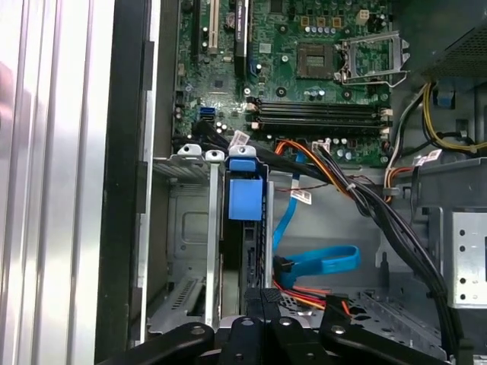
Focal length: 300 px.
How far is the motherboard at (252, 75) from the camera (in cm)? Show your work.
Actual size ≈ 24.1 cm
Edges: (176, 71), (390, 84)
Size in the image = sqrt((390 - 176)^2 + (84 - 71)^2) = 214 px
Distance from the camera = focal length * actual size / size in the image = 300 * 24.1 / 214 = 33.8 cm
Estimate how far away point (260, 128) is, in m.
0.327
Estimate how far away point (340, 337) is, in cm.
10.6
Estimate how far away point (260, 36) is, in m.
0.347
